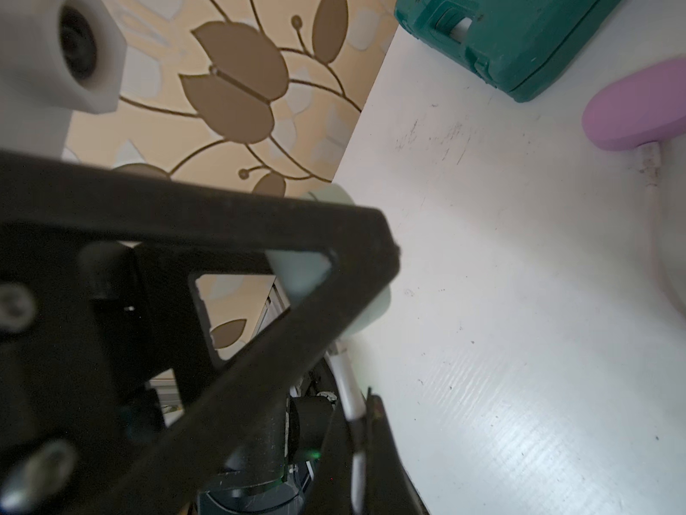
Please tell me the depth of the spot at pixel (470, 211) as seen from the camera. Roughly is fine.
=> About 0.27 m
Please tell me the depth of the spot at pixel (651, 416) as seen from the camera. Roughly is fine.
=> About 0.15 m
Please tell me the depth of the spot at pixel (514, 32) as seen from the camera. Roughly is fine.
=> About 0.22 m
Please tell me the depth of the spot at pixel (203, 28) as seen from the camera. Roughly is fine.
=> About 0.39 m
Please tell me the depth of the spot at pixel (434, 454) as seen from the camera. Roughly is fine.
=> About 0.25 m
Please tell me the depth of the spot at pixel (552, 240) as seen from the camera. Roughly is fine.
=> About 0.21 m
